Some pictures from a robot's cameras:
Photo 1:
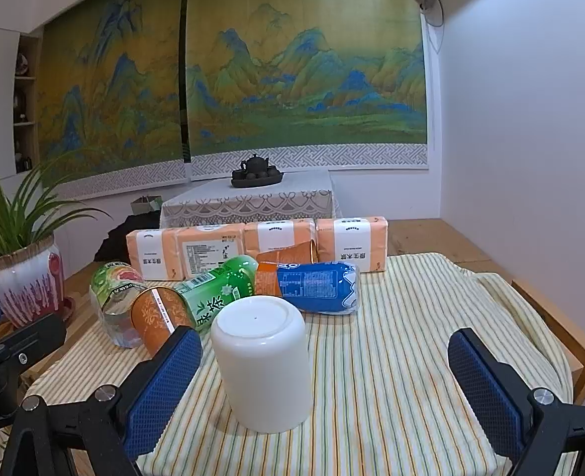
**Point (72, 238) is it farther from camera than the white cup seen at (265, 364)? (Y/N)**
Y

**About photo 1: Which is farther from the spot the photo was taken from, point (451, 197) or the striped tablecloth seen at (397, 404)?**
point (451, 197)

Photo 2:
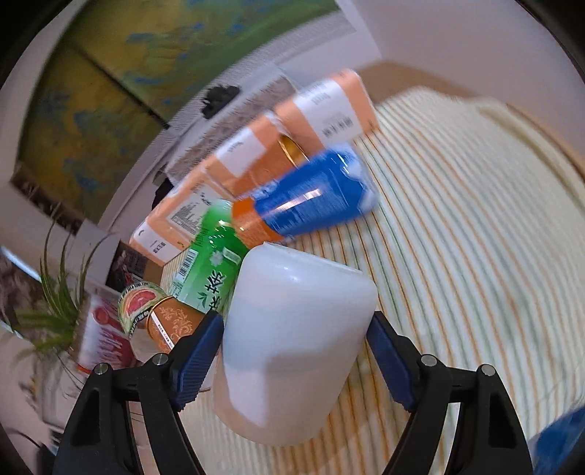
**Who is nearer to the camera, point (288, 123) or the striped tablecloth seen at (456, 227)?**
the striped tablecloth seen at (456, 227)

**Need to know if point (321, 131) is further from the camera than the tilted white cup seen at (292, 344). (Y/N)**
Y

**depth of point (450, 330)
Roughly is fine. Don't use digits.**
twelve centimetres

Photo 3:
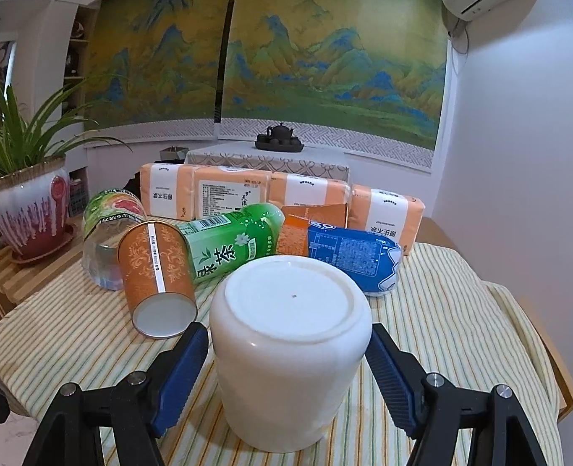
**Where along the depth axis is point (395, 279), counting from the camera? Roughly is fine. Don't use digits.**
twenty-three centimetres

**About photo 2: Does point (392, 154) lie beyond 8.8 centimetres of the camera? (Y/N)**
Y

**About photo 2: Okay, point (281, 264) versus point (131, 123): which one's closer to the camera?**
point (281, 264)

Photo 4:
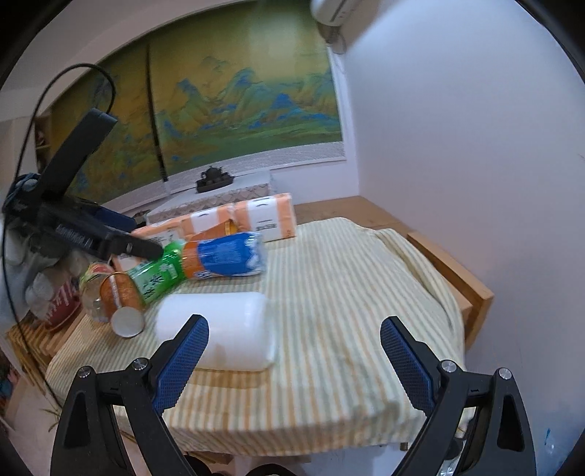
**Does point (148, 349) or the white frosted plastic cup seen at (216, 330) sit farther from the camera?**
point (148, 349)

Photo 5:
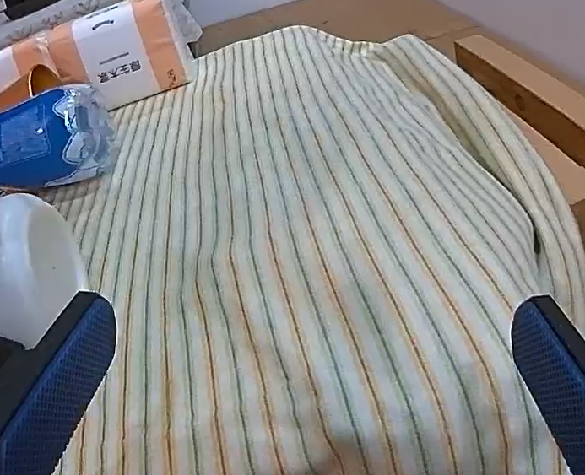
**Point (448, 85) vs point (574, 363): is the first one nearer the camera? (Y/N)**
N

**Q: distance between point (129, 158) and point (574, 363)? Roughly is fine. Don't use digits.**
thirty-three centimetres

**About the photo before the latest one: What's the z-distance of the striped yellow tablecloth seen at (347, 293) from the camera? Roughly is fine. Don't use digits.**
twenty-seven centimetres

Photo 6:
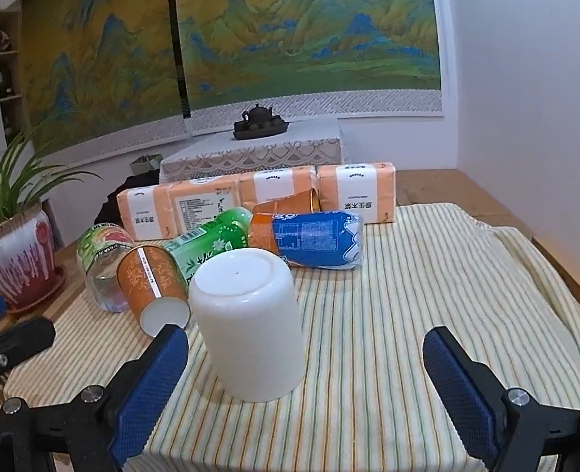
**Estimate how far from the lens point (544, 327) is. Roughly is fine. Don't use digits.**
twenty-two centimetres

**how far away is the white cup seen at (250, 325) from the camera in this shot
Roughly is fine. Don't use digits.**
nineteen centimetres

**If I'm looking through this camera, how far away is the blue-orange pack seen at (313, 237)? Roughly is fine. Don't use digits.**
thirty-four centimetres

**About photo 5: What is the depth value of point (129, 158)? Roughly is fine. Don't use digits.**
thirty-five centimetres

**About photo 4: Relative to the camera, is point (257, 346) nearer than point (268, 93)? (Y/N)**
Y

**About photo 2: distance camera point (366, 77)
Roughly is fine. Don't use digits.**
one hundred four centimetres

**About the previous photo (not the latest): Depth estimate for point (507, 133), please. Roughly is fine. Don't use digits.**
twenty-eight centimetres

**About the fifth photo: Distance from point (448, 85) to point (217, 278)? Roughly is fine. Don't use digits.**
twenty-one centimetres

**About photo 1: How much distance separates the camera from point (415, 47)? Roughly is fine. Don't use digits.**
one hundred forty-nine centimetres

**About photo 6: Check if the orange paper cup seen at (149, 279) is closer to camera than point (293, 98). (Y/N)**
Y

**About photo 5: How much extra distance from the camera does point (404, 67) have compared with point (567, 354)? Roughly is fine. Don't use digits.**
thirty centimetres

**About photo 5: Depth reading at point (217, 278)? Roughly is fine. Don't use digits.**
twenty-three centimetres

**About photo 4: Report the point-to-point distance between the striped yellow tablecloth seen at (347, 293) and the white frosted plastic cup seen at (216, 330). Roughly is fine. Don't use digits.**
seventeen centimetres

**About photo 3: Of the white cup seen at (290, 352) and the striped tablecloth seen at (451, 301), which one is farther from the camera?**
the striped tablecloth

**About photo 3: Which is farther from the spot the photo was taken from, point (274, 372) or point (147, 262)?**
point (147, 262)

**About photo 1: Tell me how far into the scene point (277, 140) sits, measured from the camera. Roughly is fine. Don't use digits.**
one hundred seventy-six centimetres

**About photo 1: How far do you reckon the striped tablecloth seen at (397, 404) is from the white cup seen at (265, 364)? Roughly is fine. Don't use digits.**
thirteen centimetres

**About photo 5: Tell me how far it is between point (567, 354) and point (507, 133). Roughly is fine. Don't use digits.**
twenty-two centimetres

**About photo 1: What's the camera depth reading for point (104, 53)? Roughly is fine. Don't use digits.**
one hundred sixty centimetres

